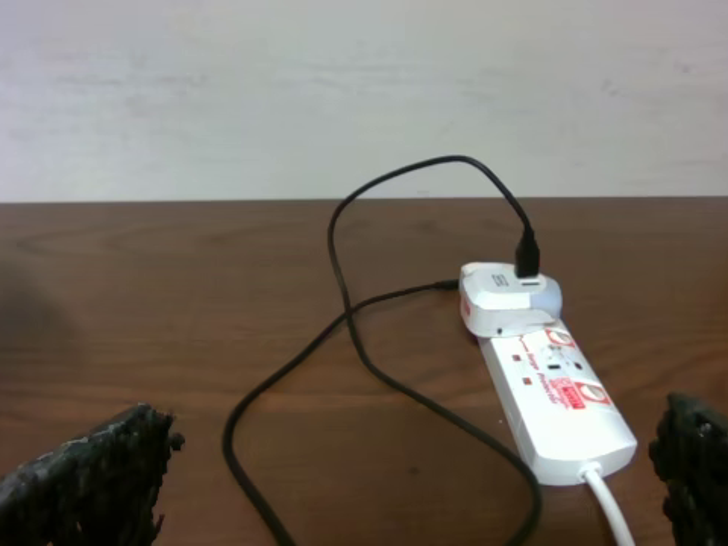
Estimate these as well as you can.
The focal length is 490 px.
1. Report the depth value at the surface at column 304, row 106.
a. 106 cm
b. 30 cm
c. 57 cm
c.
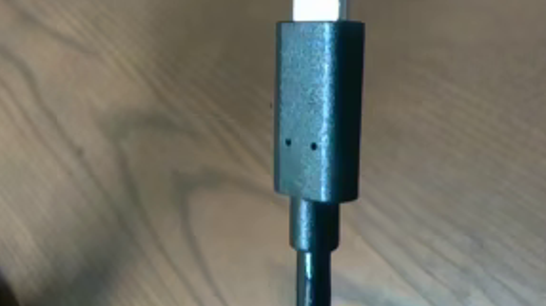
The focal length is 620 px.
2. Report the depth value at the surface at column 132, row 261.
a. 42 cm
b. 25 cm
a.
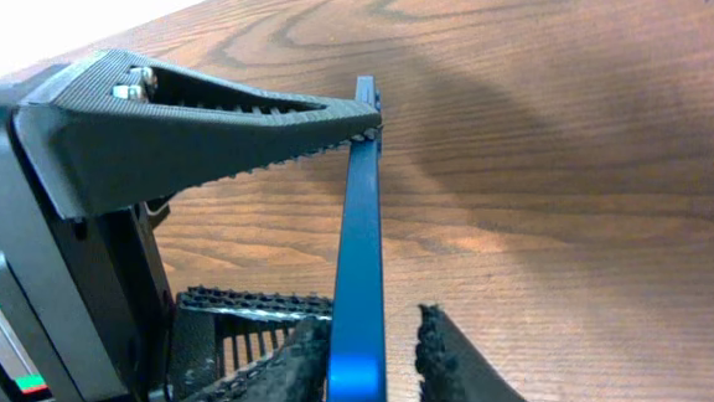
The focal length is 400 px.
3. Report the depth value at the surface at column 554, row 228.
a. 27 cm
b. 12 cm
a.
